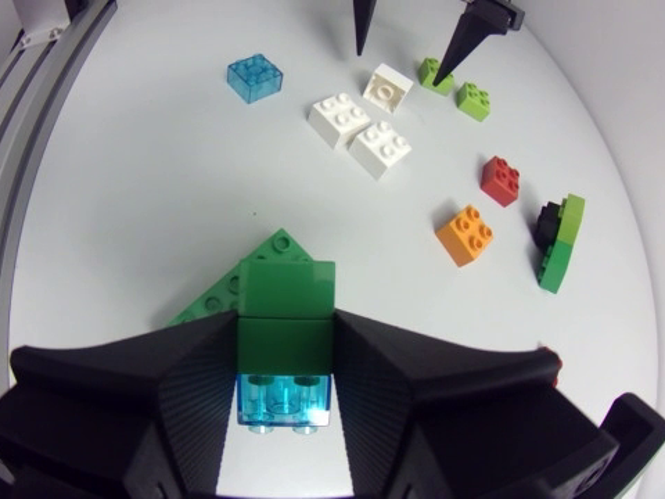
| d(the long green brick @ (222, 301), the translucent blue brick @ (284, 399)) | 7 cm |
| nearest to cam (the translucent blue brick @ (284, 399)|the long green brick @ (222, 301)) | the translucent blue brick |
| pixel (360, 356) z-depth | 7 cm |
| measured depth of pixel (201, 139) | 19 cm |
| camera-to-pixel (288, 322) distance | 10 cm |
| 3D distance between pixel (226, 110) and pixel (288, 322) | 18 cm |
| distance camera to pixel (36, 117) | 13 cm |
| pixel (96, 136) to pixel (36, 117) straight line | 5 cm |
